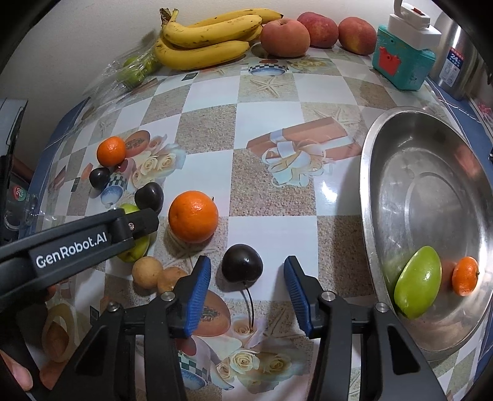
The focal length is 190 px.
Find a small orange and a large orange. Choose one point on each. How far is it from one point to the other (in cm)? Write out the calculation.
Small orange: at (112, 150), depth ≈ 16.7 cm
Large orange: at (192, 215), depth ≈ 11.8 cm
Offset in the image plane ≈ 13.7 cm
Depth offset = 16.7 - 11.8 = 4.9 cm
Total distance = sqrt(offset in the image plane^2 + depth offset^2) = sqrt(13.7^2 + 4.9^2) = 14.5 cm
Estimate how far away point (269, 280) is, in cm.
12.6
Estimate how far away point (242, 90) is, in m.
0.186
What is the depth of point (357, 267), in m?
0.117
